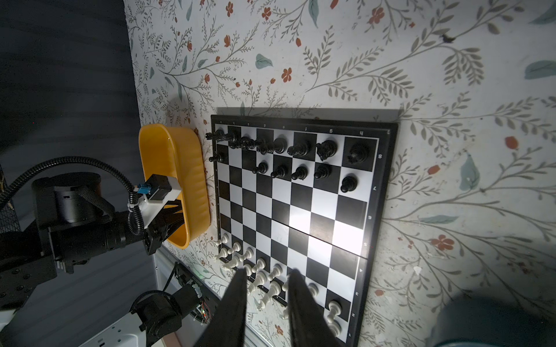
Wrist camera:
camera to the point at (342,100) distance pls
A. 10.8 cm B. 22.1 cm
B. 22.1 cm
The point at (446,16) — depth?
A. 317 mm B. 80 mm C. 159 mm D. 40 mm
C. 159 mm
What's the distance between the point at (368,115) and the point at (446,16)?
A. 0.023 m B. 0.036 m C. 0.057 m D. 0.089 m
D. 0.089 m
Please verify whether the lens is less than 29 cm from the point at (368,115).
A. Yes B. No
A. Yes
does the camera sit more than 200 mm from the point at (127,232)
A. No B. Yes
B. Yes
